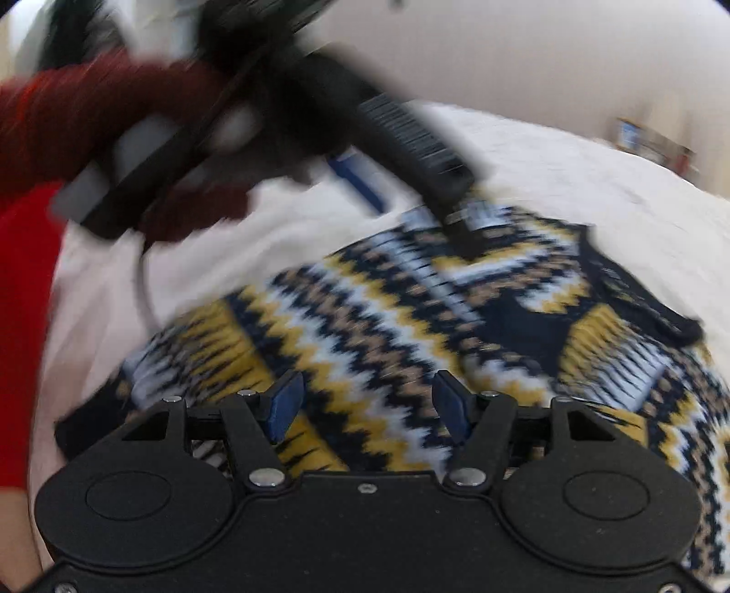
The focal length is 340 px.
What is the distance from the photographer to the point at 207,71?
0.102 meters

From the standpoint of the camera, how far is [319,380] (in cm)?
18.1

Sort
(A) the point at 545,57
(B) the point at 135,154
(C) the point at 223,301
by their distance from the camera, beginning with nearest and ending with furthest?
1. (B) the point at 135,154
2. (C) the point at 223,301
3. (A) the point at 545,57

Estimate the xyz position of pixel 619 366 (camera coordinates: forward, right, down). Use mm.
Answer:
(197, 181, 45)

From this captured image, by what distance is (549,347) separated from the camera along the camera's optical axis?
0.209 meters

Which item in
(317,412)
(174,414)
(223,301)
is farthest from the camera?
(223,301)

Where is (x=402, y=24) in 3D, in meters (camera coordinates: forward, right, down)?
(1.064, 0.129, -1.175)

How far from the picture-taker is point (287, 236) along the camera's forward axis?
0.959ft

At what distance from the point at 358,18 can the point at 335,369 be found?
1547 millimetres

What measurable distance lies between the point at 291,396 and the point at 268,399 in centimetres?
1.6

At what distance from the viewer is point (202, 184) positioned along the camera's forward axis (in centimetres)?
13.0

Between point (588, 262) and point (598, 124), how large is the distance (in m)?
1.380

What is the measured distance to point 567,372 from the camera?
0.193 metres

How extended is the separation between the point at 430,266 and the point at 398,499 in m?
0.226

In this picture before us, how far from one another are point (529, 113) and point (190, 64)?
152.9 cm

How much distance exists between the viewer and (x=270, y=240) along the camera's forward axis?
28.6 cm

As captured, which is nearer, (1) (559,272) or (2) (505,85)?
(1) (559,272)

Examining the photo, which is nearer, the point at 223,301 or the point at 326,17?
the point at 223,301

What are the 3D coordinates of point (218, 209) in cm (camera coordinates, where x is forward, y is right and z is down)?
(14.6, -7.3, -4.6)

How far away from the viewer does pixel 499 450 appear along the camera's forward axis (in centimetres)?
6.5

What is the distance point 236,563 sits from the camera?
0.119 ft

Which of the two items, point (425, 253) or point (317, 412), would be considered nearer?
point (317, 412)

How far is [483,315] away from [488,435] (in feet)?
0.540
